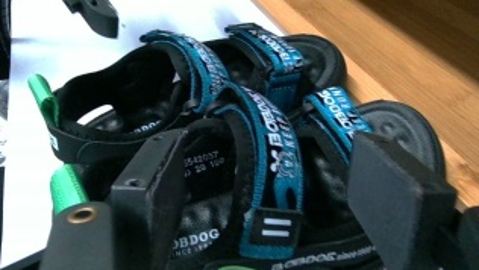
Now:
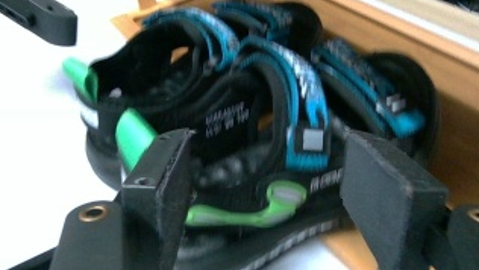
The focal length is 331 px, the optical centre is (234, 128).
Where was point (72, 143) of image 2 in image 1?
hidden
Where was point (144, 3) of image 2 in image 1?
out of view
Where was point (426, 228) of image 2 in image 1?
on the gripper
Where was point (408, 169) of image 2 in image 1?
on the gripper
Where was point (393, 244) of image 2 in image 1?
on the gripper
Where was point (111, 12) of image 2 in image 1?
out of view
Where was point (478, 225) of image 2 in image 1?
on the gripper
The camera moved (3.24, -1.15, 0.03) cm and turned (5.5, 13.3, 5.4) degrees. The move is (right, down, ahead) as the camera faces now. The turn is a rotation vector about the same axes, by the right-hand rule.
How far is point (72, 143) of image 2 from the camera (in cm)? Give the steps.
In image 1: hidden, so can't triangulate
Depth by eye ~ 25.5 cm
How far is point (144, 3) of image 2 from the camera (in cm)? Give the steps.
In image 1: out of view, so can't triangulate
Depth by eye ~ 37.3 cm
